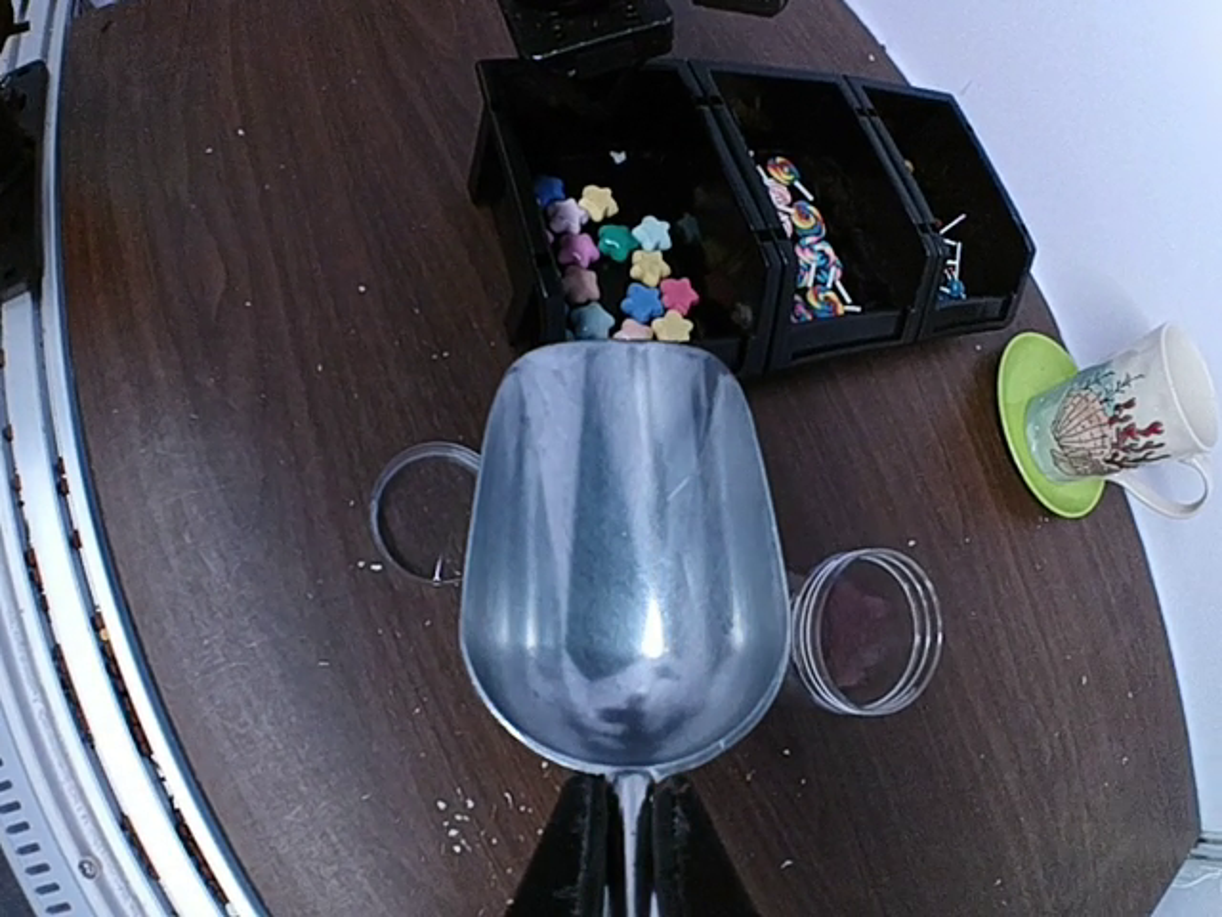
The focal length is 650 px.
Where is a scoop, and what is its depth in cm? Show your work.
Position in the image: (625, 597)
Edges: (463, 602), (785, 602)
Apparent size = 785 - 463 = 322 px
Real size ≈ 5.9 cm
Depth = focal length · real size / apparent size = 650 · 5.9 / 322 = 11.9 cm
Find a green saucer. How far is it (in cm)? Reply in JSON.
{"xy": [1037, 363], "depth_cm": 45.1}
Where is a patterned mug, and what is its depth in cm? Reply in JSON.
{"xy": [1138, 409], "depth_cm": 32.9}
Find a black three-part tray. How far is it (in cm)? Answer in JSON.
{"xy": [888, 157], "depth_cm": 34.8}
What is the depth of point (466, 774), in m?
0.269
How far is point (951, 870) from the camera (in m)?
0.329
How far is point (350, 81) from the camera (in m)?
0.340
